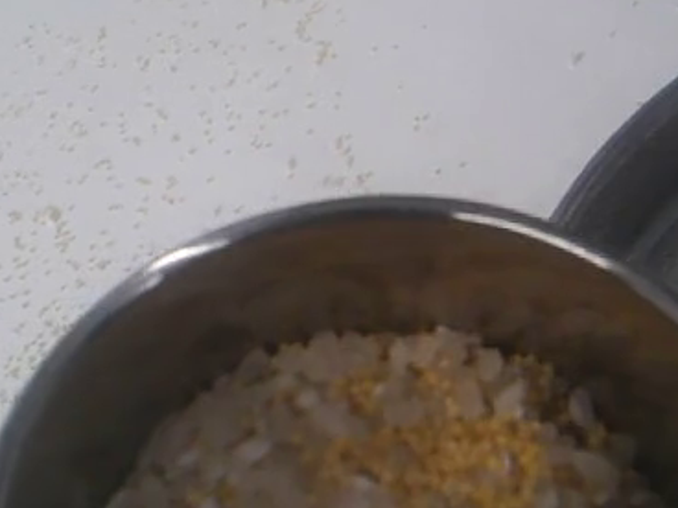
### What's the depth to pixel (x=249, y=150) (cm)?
33.2 cm.

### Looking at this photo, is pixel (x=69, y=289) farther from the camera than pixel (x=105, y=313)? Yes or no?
Yes.

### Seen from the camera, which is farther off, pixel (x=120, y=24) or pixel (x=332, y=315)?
Pixel (x=120, y=24).

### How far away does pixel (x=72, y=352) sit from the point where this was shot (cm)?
8.9 cm.

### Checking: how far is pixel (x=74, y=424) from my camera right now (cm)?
9.1 cm.

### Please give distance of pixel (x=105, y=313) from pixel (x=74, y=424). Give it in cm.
1.1 cm.

